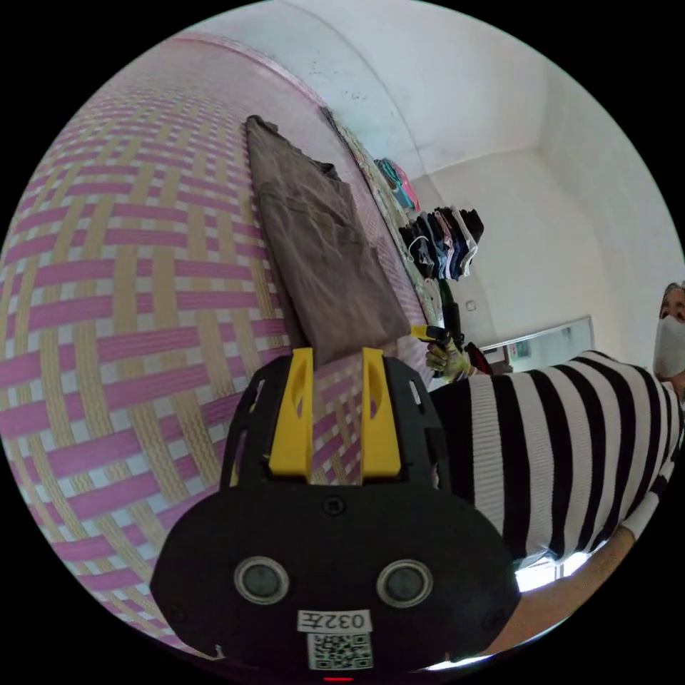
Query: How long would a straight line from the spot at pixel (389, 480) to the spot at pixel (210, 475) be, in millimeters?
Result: 99 mm
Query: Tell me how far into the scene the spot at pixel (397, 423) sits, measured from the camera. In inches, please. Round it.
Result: 3 in
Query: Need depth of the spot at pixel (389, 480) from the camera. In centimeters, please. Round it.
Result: 6 cm
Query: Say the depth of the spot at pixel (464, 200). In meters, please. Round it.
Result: 1.53 m
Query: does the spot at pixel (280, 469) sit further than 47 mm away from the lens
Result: yes
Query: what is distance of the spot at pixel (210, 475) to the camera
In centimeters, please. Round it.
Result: 9 cm
